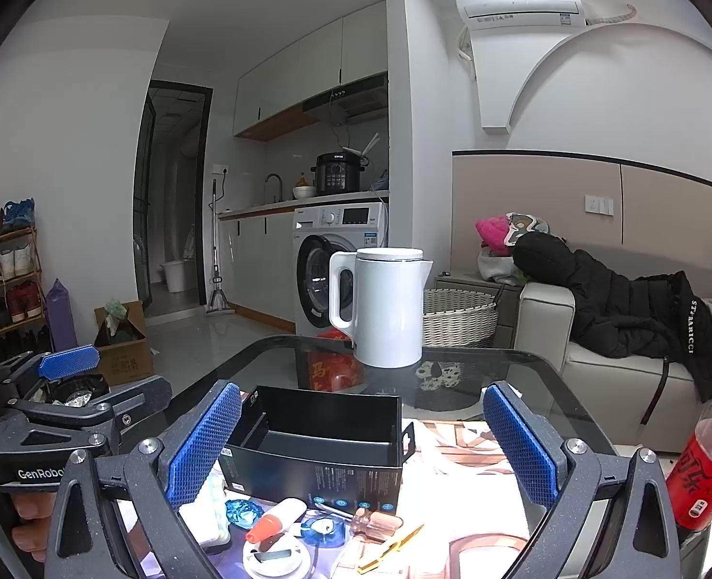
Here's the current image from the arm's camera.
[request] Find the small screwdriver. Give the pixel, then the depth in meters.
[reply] x=373, y=526, 0.2m
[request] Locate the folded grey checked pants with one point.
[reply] not in frame
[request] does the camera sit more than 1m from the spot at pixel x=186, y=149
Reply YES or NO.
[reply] YES
